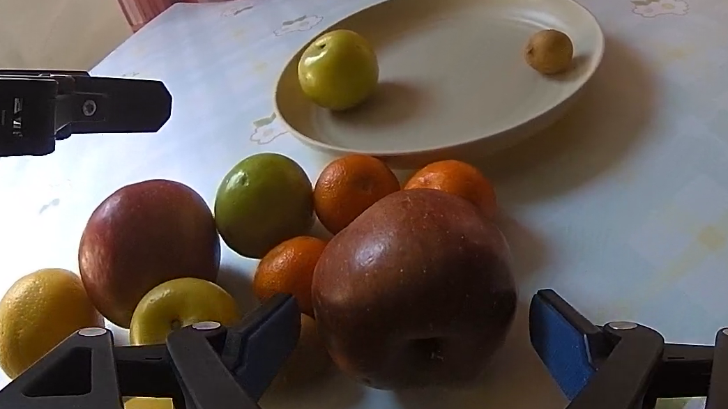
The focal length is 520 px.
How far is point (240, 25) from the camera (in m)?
0.490
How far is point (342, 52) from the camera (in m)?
0.286
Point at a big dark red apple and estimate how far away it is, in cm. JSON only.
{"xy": [415, 287], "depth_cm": 12.3}
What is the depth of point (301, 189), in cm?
22.0
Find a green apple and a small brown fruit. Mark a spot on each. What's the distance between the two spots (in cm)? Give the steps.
Green apple: at (338, 69), depth: about 28.6 cm
Small brown fruit: at (549, 51), depth: about 27.8 cm
Difference across the image: about 11.7 cm
Depth difference = 28.6 - 27.8 = 0.8 cm
Straight-line distance = sqrt(difference across the image^2 + depth difference^2) = sqrt(11.7^2 + 0.8^2) = 11.7 cm
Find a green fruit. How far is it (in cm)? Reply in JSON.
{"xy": [263, 203], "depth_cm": 21.0}
